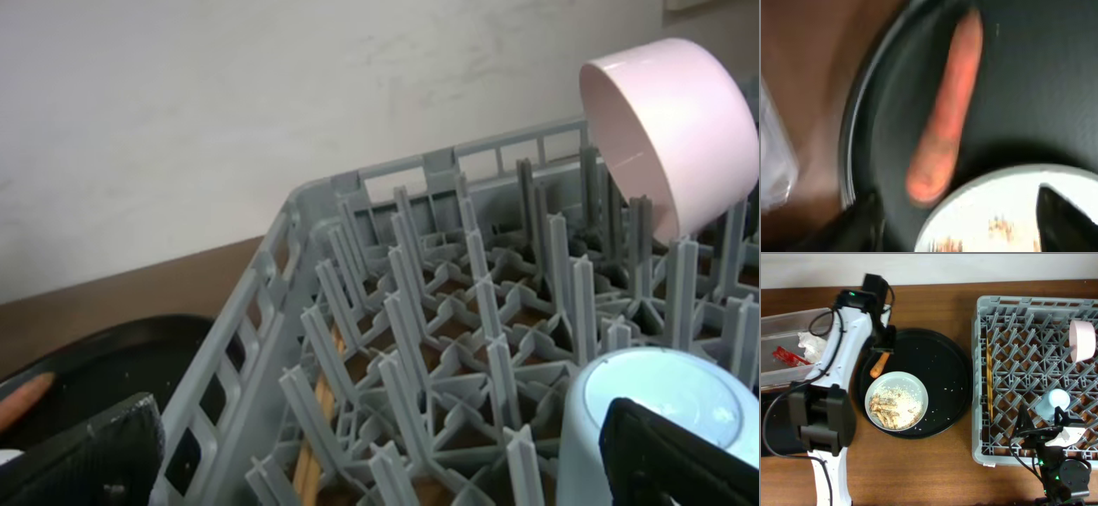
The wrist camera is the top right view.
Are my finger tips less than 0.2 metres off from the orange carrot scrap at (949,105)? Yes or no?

yes

